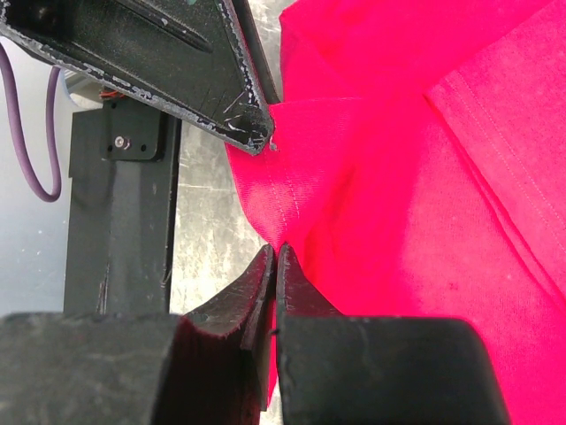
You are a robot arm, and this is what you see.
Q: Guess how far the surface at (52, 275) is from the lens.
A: Roughly 35.2 centimeters from the viewpoint.
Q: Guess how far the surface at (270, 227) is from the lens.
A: Roughly 13.9 centimeters from the viewpoint.
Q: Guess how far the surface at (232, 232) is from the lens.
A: Roughly 28.0 centimeters from the viewpoint.
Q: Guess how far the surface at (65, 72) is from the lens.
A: Roughly 35.4 centimeters from the viewpoint.
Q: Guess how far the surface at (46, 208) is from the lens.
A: Roughly 36.1 centimeters from the viewpoint.
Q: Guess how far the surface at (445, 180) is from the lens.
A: Roughly 22.1 centimeters from the viewpoint.
